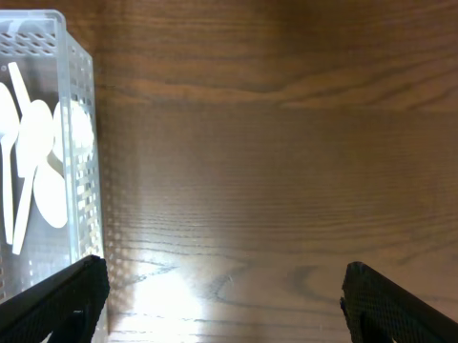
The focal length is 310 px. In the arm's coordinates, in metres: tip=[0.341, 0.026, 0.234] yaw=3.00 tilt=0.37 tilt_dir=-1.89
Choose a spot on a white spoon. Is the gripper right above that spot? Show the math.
White spoon: at (4, 113)
Going straight down, the gripper lands at: (209, 188)
Offset right in the image: about -0.206 m
Offset up in the image: about 0.078 m
Image right, in the arm's axes = (cos(yaw), sin(yaw)) = (cos(3.00), sin(3.00)) = (-0.990, 0.141)
Image up, in the arm's axes = (-sin(yaw), cos(yaw)) = (-0.141, -0.990)
Move = offset right * image right + offset up * image up = -0.206 * (-0.990, 0.141) + 0.078 * (-0.141, -0.990) = (0.193, -0.106) m
New position = tip + move = (0.341, 0.026) + (0.193, -0.106) = (0.534, -0.080) m
Length of the move = sqrt(0.193^2 + (-0.106)^2) = 0.220 m
Lined up (within 0.02 m)? 0.220 >= 0.02, so no
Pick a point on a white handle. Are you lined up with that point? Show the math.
White handle: at (28, 186)
Going straight down, the gripper lands at: (209, 188)
Offset right in the image: about -0.188 m
Offset up in the image: about 0.003 m
Image right, in the arm's axes = (cos(yaw), sin(yaw)) = (cos(3.00), sin(3.00)) = (-0.990, 0.141)
Image up, in the arm's axes = (-sin(yaw), cos(yaw)) = (-0.141, -0.990)
Move = offset right * image right + offset up * image up = -0.188 * (-0.990, 0.141) + 0.003 * (-0.141, -0.990) = (0.186, -0.029) m
New position = tip + move = (0.341, 0.026) + (0.186, -0.029) = (0.527, -0.003) m
Length of the move = sqrt(0.186^2 + (-0.029)^2) = 0.188 m
Lined up (within 0.02 m)? 0.188 >= 0.02, so no
